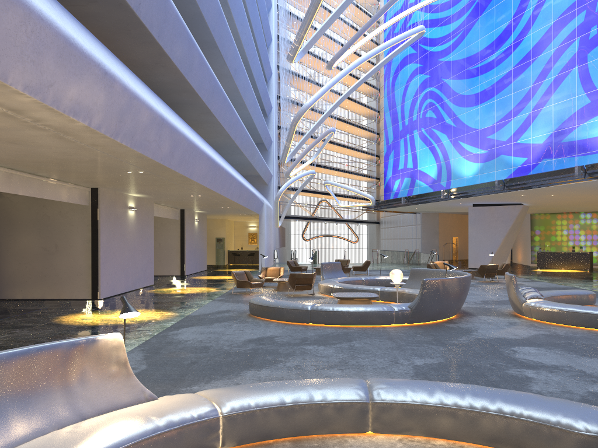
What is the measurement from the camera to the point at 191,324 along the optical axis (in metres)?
11.1

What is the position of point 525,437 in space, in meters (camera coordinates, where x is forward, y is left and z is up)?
(4.16, -1.82, -1.57)

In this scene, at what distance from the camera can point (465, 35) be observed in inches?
1206

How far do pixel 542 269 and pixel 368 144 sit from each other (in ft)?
98.7

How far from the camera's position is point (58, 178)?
13.6 m

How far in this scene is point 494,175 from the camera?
91.9ft

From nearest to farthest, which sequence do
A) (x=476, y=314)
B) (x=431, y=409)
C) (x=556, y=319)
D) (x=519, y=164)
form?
(x=431, y=409) → (x=556, y=319) → (x=476, y=314) → (x=519, y=164)

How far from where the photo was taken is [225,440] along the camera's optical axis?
170 inches

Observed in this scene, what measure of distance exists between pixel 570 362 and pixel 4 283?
15.5m

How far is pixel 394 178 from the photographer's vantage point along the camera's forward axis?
39.6 meters

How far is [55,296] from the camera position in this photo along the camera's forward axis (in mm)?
15878

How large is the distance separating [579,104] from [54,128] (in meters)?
22.1

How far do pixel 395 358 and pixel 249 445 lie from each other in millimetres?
3819

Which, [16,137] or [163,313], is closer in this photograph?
[16,137]

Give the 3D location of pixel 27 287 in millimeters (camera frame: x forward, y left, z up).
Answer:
(15901, 8352, -1403)

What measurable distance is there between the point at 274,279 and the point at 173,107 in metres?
7.35

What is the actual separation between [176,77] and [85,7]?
471 cm

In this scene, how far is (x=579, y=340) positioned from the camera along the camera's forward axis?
916 centimetres

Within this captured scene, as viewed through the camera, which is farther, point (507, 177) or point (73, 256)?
point (507, 177)

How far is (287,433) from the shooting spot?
4554mm

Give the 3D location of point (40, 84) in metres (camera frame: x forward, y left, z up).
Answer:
(6.01, 3.01, 1.82)

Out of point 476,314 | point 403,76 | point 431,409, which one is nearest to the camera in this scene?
point 431,409

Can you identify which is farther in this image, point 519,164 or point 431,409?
point 519,164
